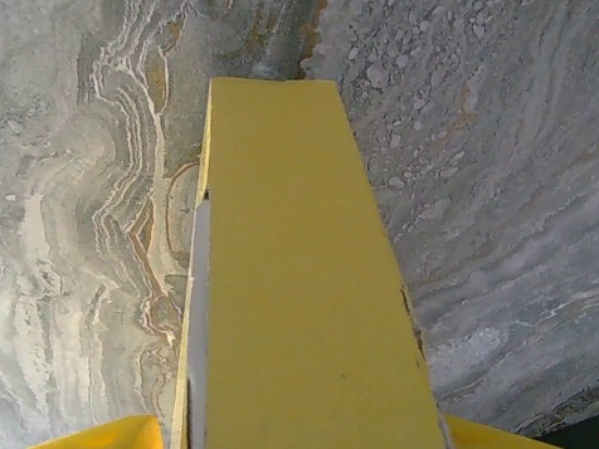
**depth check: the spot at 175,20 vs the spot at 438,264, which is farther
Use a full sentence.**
Of the spot at 175,20 and the spot at 438,264, the more remote from the camera is the spot at 438,264.

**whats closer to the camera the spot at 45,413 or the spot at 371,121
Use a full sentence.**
Looking at the spot at 45,413 and the spot at 371,121, the camera sits closer to the spot at 371,121.

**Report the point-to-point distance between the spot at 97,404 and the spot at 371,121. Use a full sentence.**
The direct distance between the spot at 97,404 and the spot at 371,121 works out to 181 millimetres.

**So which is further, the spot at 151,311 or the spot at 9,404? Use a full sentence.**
Of the pair the spot at 151,311 and the spot at 9,404, the one farther out is the spot at 9,404.

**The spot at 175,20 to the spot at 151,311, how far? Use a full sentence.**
Measured point to point, the spot at 175,20 and the spot at 151,311 are 109 millimetres apart.

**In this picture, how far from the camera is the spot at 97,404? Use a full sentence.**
The distance between the lens and the spot at 97,404 is 223 millimetres.

